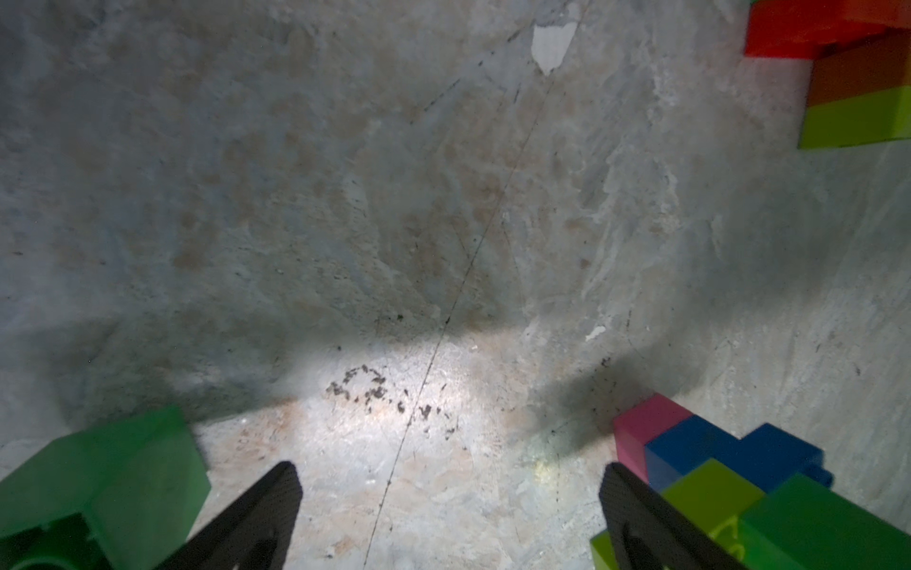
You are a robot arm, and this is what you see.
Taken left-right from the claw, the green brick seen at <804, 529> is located 0.121 metres to the right.
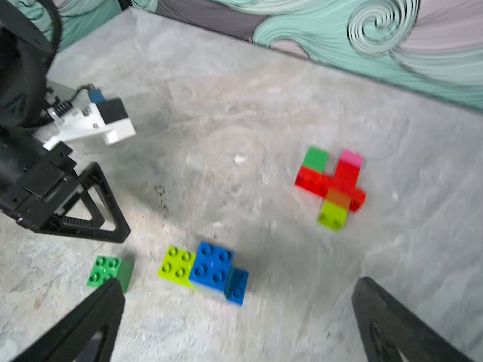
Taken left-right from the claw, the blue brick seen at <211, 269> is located 0.021 metres to the left.
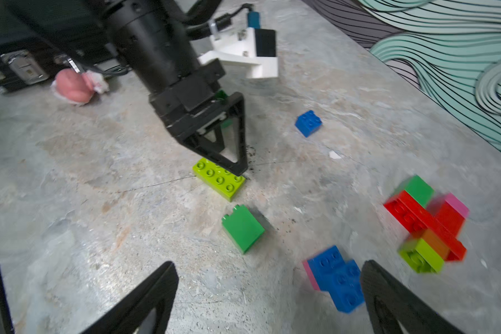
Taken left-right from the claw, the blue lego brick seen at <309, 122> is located 0.071 metres to the right.
